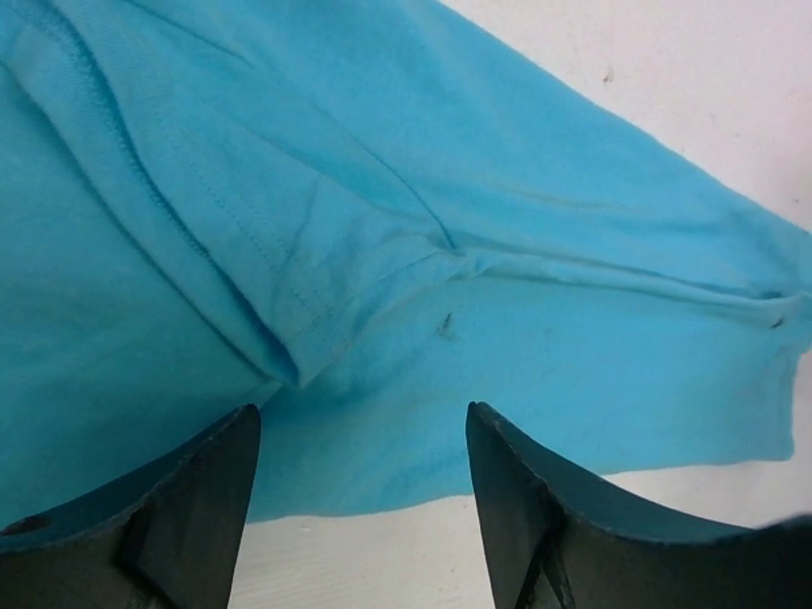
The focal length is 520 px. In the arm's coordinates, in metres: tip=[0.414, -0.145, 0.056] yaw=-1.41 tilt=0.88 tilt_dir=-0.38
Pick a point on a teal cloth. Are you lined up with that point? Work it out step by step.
Teal cloth: at (335, 214)
Going straight down, the gripper lands at: (308, 385)
Error right in the image ≈ 0.003 m
Error up in the image ≈ 0.057 m
Image right, in the arm's axes = (cos(yaw), sin(yaw)) = (cos(-1.41), sin(-1.41)) = (0.160, -0.987)
Image up, in the arm's axes = (-sin(yaw), cos(yaw)) = (0.987, 0.160)
Move = error right × image right + error up × image up = 0.003 × (0.160, -0.987) + 0.057 × (0.987, 0.160) = (0.057, 0.006) m
Target = tip + move = (0.414, -0.145) + (0.057, 0.006) = (0.471, -0.139) m
Distance to move = √(0.057² + 0.006²) = 0.057 m
Lined up (within 0.02 m)? 0.057 ≥ 0.02, so no
